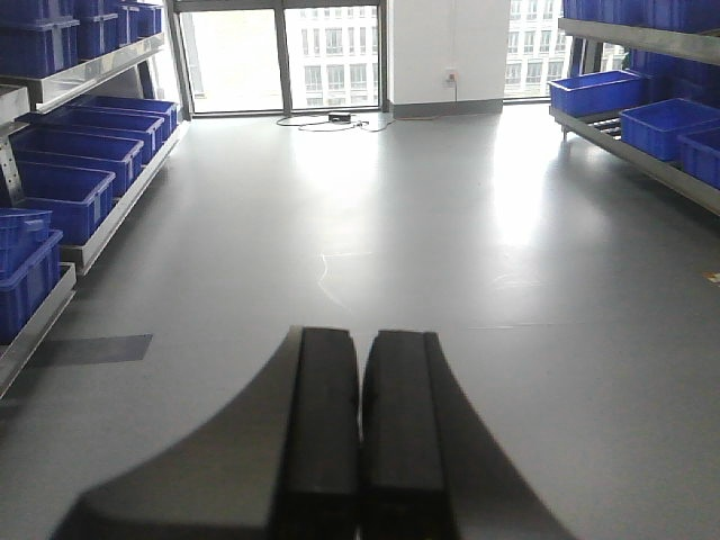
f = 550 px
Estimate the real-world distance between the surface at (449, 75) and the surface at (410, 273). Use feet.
9
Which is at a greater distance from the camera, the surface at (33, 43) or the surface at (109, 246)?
surface at (109, 246)
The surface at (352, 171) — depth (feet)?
11
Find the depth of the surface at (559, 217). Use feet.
8
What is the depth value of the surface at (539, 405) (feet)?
5
